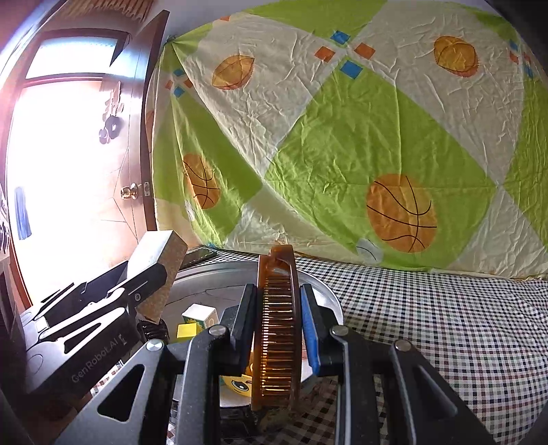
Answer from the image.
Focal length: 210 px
The camera is separated from the spot at (233, 119) by 0.457 metres.
Between the spot at (386, 316) and the spot at (213, 245), the distance is 0.489 metres.
Of the spot at (270, 65) and the spot at (382, 296), nearest the camera position is the spot at (382, 296).
The offset in depth of the spot at (236, 151) relative to the spot at (386, 316) is 0.231 metres.
In the real scene, the spot at (233, 119) and the spot at (304, 170) are separated by 0.229 metres, point to point.
The distance from the spot at (382, 296) to the spot at (236, 151) is 0.465 metres.
